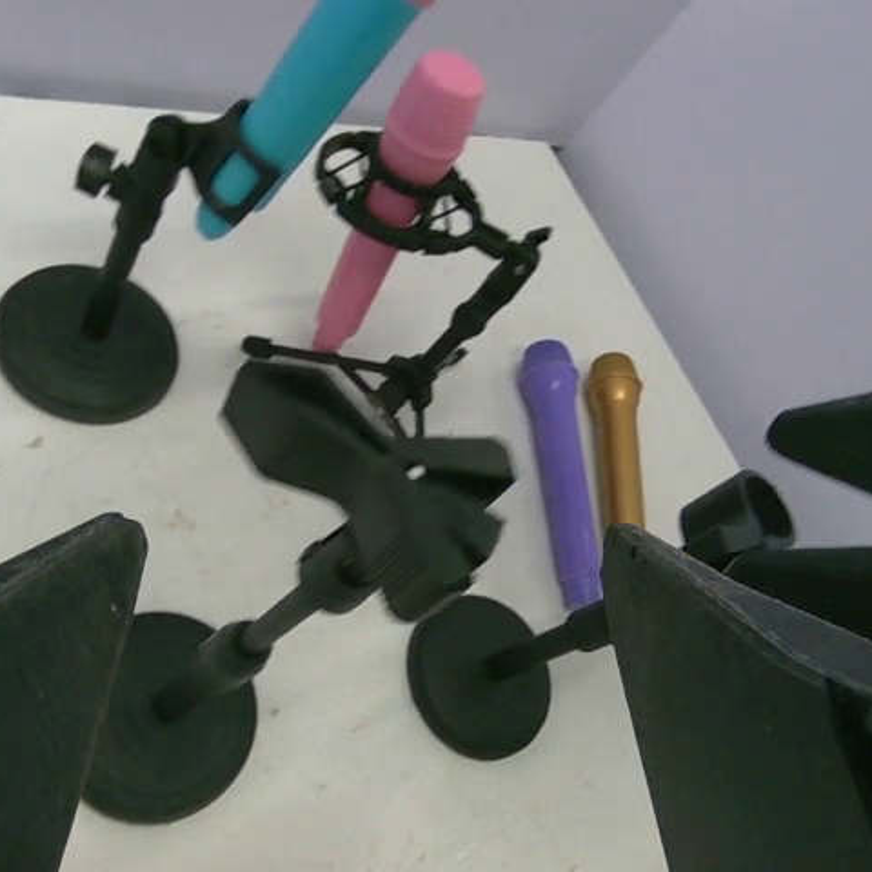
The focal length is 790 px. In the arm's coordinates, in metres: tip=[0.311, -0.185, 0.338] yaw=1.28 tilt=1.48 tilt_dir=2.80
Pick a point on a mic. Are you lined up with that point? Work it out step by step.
Mic: at (435, 108)
Spot straight below the gripper: (59, 793)
Gap right in the picture ≈ 0.069 m
Gap up in the picture ≈ 0.294 m
Picture right, in the arm's axes = (cos(yaw), sin(yaw)) = (cos(1.28), sin(1.28)) = (0.287, 0.958)
Picture up, in the arm's axes = (-sin(yaw), cos(yaw)) = (-0.958, 0.287)
Move = gap right × picture right + gap up × picture up = 0.069 × (0.287, 0.958) + 0.294 × (-0.958, 0.287) = (-0.262, 0.150) m
Target = tip + move = (0.311, -0.185) + (-0.262, 0.150) = (0.049, -0.035) m
Length of the move = √((-0.262)² + 0.150²) = 0.302 m
Lined up (within 0.02 m)? 0.302 ≥ 0.02, so no
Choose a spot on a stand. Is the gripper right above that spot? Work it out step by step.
Stand: at (86, 353)
Spot straight below the gripper: (59, 793)
Gap right in the picture ≈ -0.047 m, ignoring height (the point only appears right of the landing spot because of the viewpoint)
Gap up in the picture ≈ 0.247 m
Picture right, in the arm's axes = (cos(yaw), sin(yaw)) = (cos(1.28), sin(1.28)) = (0.287, 0.958)
Picture up, in the arm's axes = (-sin(yaw), cos(yaw)) = (-0.958, 0.287)
Move = gap right × picture right + gap up × picture up = -0.047 × (0.287, 0.958) + 0.247 × (-0.958, 0.287) = (-0.250, 0.026) m
Target = tip + move = (0.311, -0.185) + (-0.250, 0.026) = (0.061, -0.159) m
Length of the move = √((-0.250)² + 0.026²) = 0.251 m
Lined up (within 0.02 m)? 0.251 ≥ 0.02, so no
